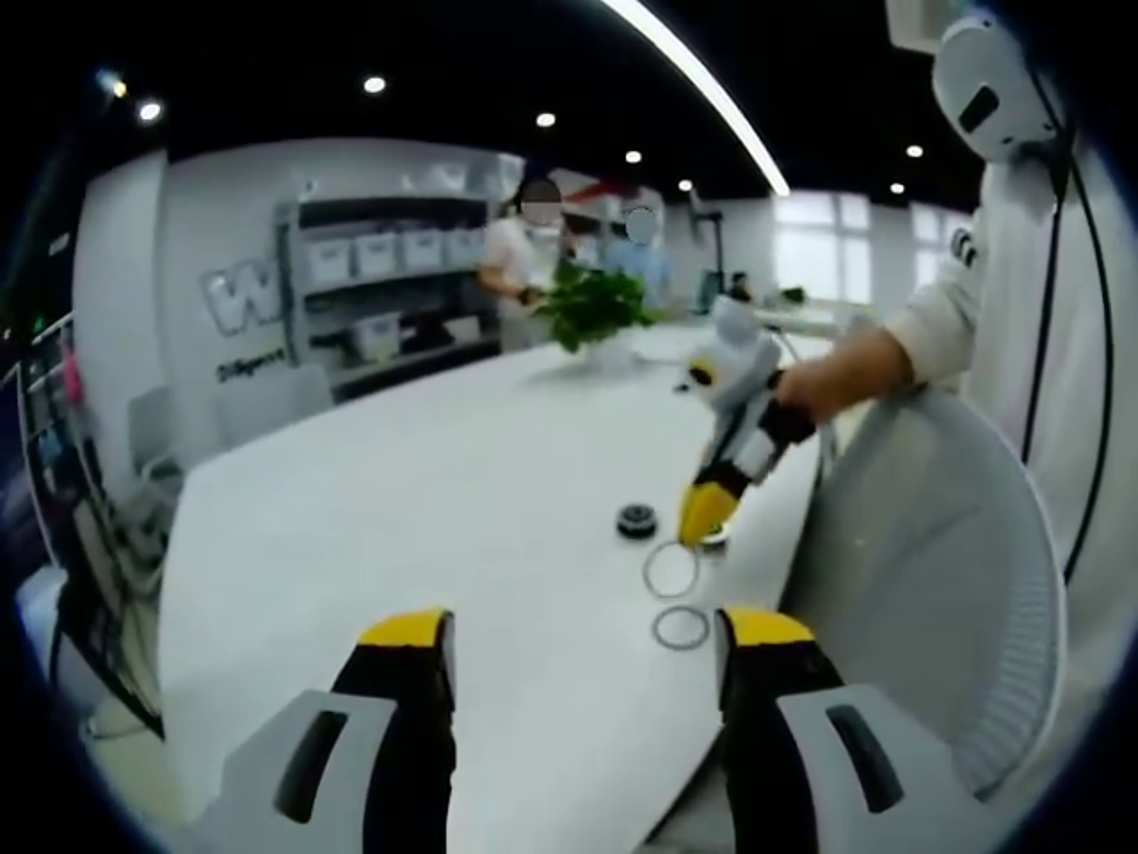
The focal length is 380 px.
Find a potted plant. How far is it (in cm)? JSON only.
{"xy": [591, 306], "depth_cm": 95.0}
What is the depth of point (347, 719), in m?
0.05
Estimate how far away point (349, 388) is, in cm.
235.6
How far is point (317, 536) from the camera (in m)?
0.39
